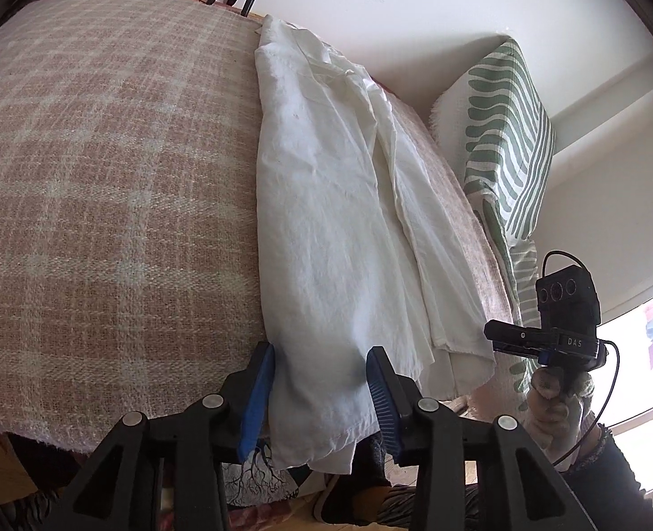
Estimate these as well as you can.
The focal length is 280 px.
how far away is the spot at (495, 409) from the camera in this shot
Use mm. about 407 millimetres
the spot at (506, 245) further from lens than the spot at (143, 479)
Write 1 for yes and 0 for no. 1
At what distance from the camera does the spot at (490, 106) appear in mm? about 520 millimetres
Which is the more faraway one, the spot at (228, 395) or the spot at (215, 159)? the spot at (215, 159)
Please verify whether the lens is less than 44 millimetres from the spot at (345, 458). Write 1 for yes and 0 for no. 0
